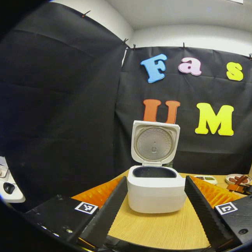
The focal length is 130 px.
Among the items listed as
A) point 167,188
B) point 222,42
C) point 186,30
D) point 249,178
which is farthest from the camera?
point 186,30

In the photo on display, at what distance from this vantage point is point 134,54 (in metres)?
1.115

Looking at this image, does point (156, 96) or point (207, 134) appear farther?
point (156, 96)

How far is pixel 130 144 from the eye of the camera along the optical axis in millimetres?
1070

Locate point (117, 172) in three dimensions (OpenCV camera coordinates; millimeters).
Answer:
(-97, 477, 1089)

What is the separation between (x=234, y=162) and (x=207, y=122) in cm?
45.3

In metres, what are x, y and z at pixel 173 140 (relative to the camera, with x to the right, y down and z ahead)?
(0.231, 0.082, 0.570)

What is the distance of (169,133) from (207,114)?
1.715 feet

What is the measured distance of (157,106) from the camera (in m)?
1.000

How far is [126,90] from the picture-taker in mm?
1090

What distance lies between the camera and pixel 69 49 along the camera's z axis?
651 mm

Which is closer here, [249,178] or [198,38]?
[249,178]

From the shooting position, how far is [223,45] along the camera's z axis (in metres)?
0.796

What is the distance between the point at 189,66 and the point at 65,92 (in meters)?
1.040

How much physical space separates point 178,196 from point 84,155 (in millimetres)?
751

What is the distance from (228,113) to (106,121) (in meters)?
1.017

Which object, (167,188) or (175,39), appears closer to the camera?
(167,188)

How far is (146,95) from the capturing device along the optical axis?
3.434 ft

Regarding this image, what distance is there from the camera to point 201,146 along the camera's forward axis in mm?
822

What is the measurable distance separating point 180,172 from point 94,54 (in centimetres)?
128.6

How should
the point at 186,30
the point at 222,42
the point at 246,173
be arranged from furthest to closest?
1. the point at 186,30
2. the point at 222,42
3. the point at 246,173

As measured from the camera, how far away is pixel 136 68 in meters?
1.098

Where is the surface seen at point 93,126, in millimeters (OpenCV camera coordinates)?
(-260, 4, 947)
